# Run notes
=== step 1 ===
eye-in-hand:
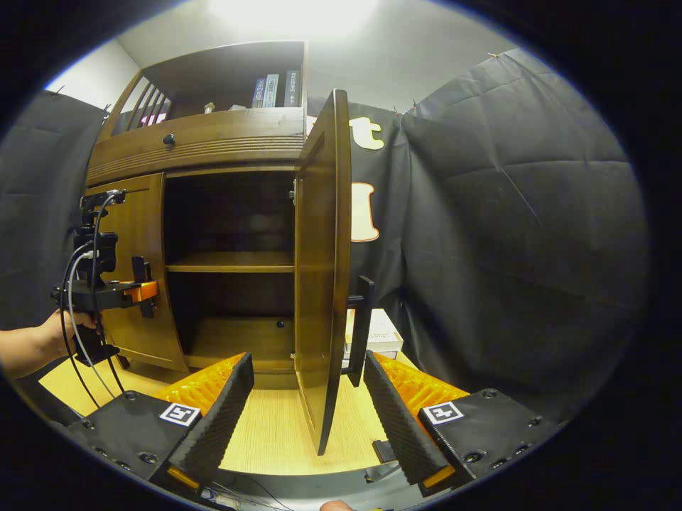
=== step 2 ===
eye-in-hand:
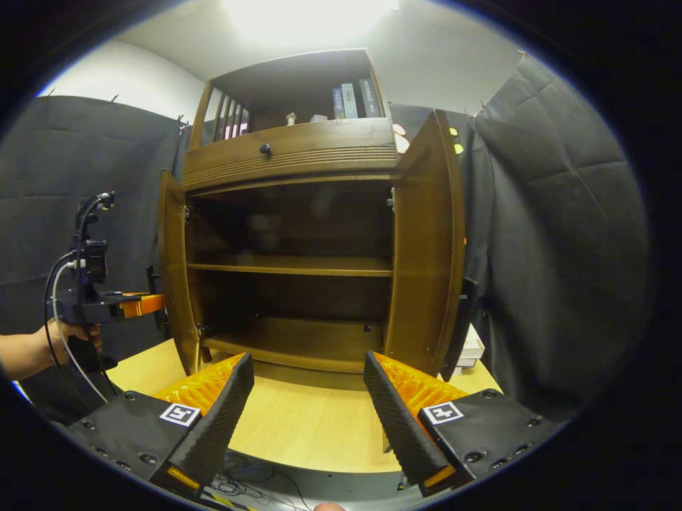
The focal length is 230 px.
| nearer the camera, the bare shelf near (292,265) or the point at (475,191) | the bare shelf near (292,265) |
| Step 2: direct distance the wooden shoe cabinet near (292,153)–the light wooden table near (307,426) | 69.9 centimeters |
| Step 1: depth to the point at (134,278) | 32.8 centimeters |
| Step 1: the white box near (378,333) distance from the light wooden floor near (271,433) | 43.1 centimeters |
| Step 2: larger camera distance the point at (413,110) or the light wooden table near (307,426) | the point at (413,110) |
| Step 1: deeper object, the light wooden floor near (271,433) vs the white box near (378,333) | the white box |
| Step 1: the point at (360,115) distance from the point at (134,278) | 144.8 centimeters |
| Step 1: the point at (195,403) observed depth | 6.6 centimeters |
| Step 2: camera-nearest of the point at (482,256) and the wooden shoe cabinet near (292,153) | the wooden shoe cabinet near (292,153) |
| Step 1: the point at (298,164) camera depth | 36.0 centimeters |
